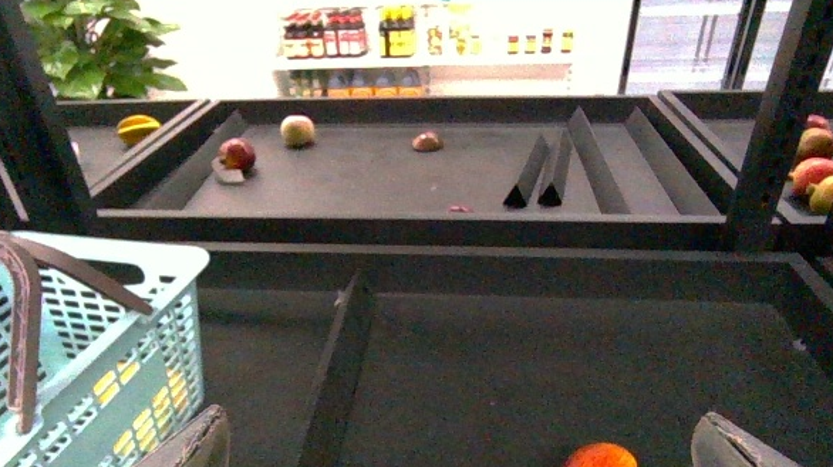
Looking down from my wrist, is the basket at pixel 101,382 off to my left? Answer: Yes.
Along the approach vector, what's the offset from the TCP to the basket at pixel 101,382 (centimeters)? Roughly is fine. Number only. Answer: 28
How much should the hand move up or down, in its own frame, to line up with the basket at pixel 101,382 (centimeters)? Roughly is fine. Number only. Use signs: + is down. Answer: 21
